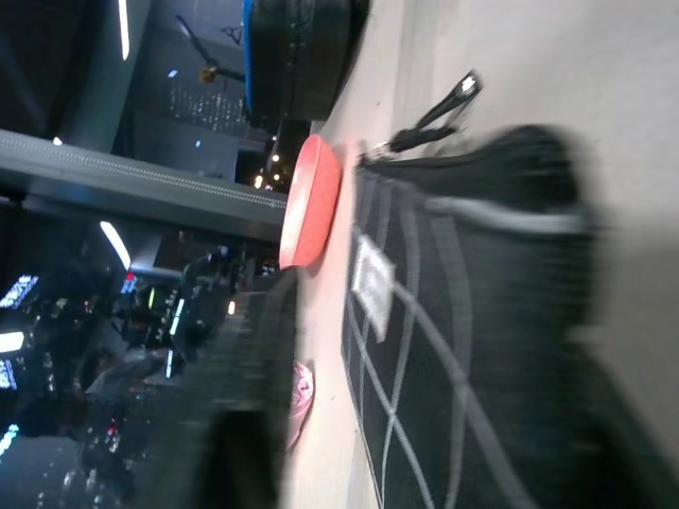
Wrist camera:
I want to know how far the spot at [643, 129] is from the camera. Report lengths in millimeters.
In camera coordinates, the spot at [643, 129] has a depth of 99 millimeters.

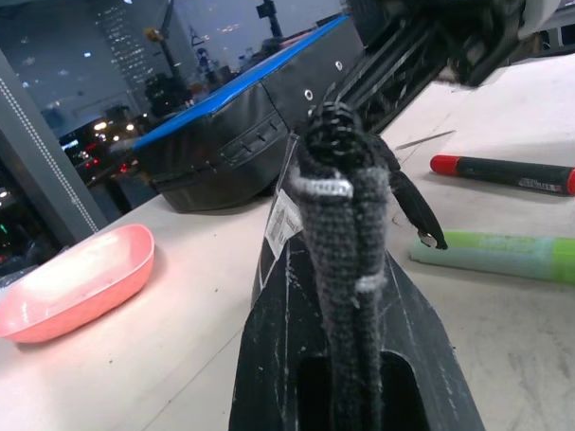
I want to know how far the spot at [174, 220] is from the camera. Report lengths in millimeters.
In camera coordinates, the spot at [174, 220] has a depth of 529 millimeters.

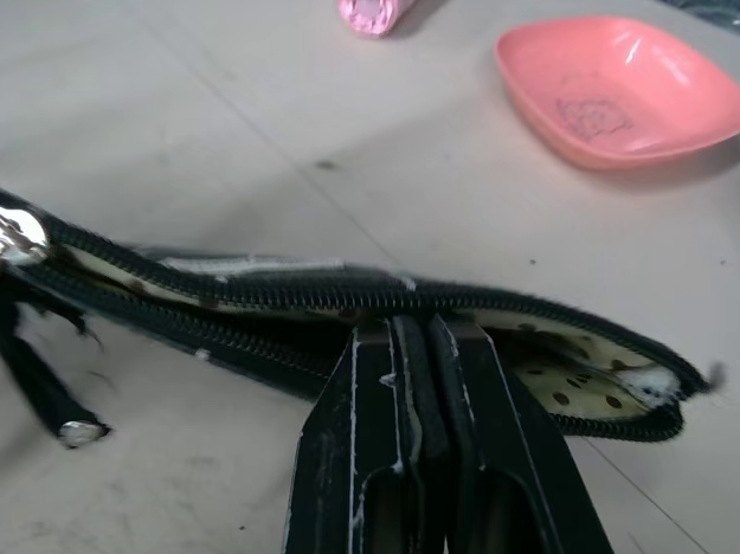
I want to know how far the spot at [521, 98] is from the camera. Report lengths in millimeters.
In camera coordinates, the spot at [521, 98] has a depth of 301 millimeters.

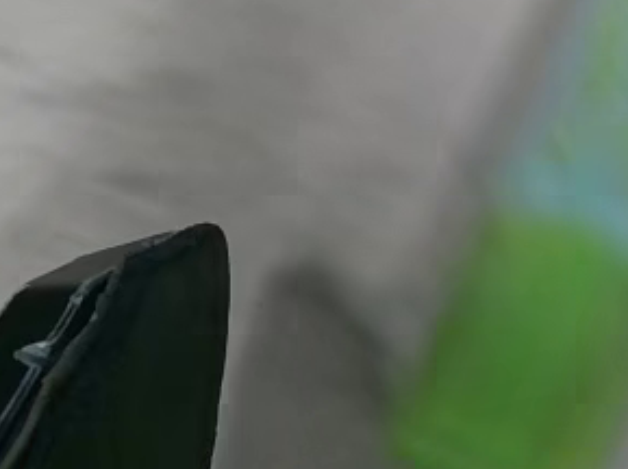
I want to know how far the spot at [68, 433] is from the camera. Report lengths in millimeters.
In camera coordinates, the spot at [68, 433] has a depth of 67 millimeters.

